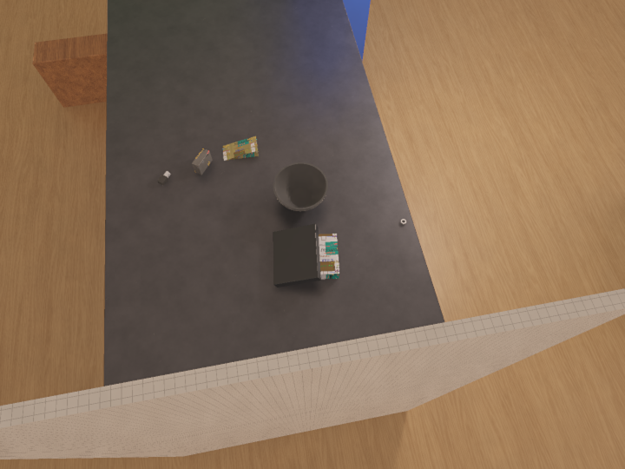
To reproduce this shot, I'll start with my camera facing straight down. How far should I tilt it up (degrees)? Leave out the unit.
26
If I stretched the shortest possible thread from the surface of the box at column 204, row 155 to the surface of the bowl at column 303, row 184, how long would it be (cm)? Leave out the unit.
20.5
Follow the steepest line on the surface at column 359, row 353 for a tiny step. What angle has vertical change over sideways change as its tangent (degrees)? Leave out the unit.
0
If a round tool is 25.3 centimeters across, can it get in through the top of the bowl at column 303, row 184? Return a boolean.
false
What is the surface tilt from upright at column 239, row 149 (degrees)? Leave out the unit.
75
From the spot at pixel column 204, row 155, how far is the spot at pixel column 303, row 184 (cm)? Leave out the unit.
27.4
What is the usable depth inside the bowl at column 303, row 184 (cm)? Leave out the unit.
5.8
